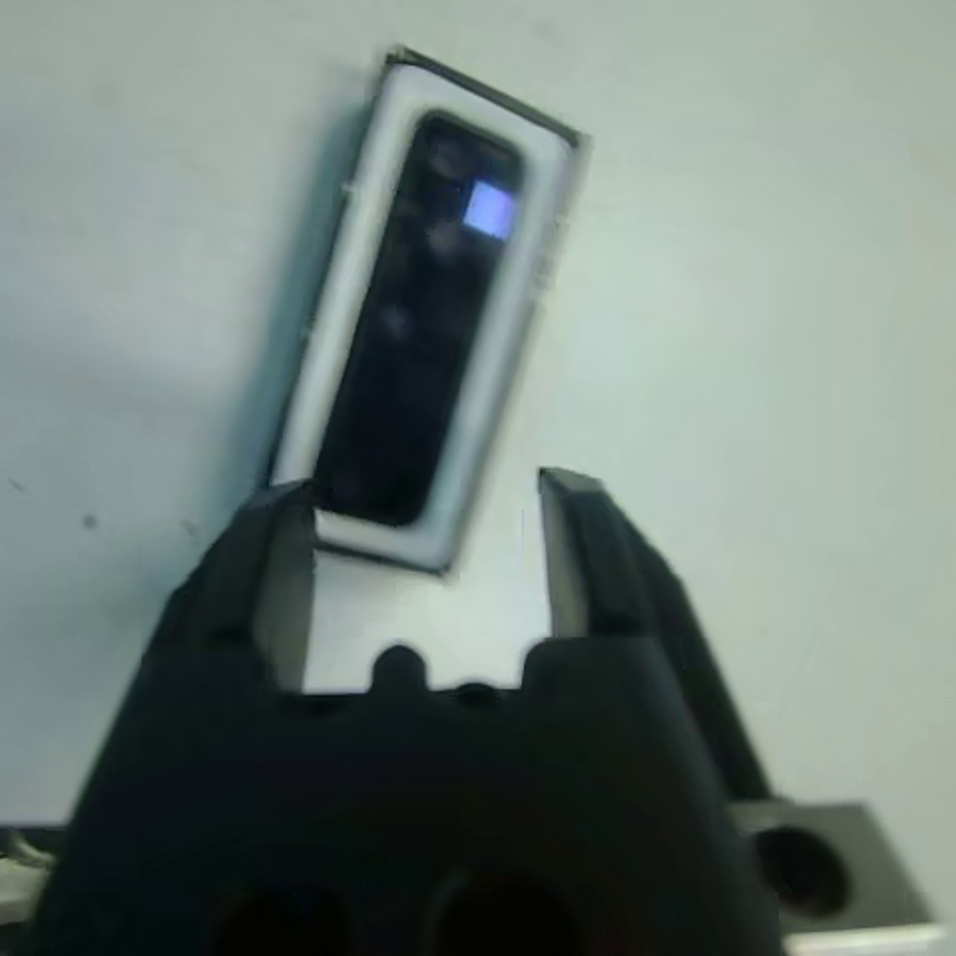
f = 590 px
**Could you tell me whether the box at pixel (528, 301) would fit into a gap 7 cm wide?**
yep

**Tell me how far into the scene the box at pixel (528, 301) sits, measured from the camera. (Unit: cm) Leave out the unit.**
13.0

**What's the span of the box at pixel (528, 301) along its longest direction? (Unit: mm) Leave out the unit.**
103

